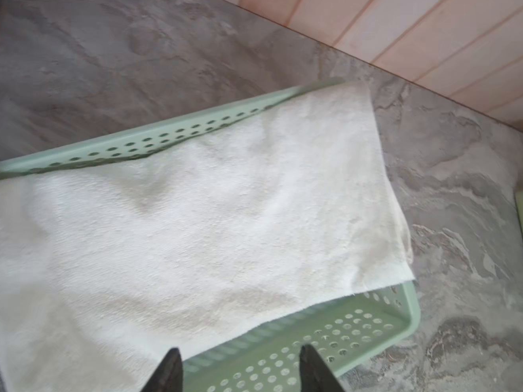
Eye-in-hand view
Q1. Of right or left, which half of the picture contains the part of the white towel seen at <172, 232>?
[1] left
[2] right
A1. [1] left

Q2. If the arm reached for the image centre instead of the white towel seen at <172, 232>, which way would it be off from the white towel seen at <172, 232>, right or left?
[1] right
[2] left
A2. [1] right

